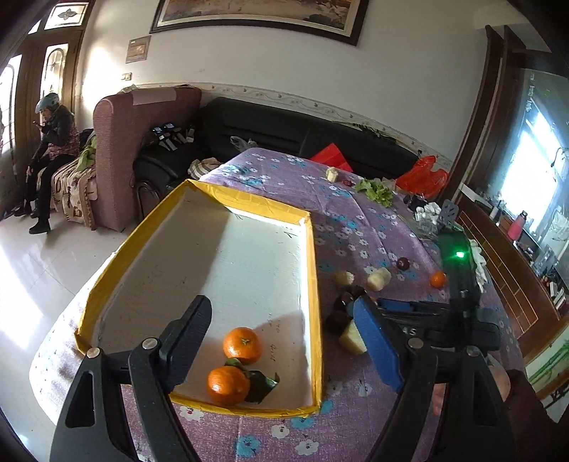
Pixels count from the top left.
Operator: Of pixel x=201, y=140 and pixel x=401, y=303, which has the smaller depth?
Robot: pixel x=401, y=303
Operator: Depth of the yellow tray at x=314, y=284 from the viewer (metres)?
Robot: about 0.25 metres
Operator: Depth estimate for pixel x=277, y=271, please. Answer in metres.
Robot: about 0.30 metres
